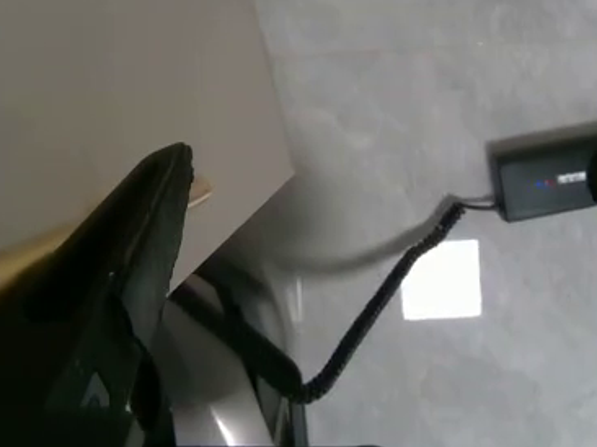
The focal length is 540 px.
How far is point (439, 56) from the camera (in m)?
0.71
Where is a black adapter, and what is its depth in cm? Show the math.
Position in the image: (540, 168)
Opposite edges: (563, 137), (576, 209)
Apparent span = √((576 - 563)² + (209 - 137)²) = 73 px
Real span ≈ 9.8 cm
Distance = focal length · real span / apparent span = 540 · 9.8 / 73 = 72.5 cm
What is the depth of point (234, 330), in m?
0.58
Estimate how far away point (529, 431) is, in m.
0.82
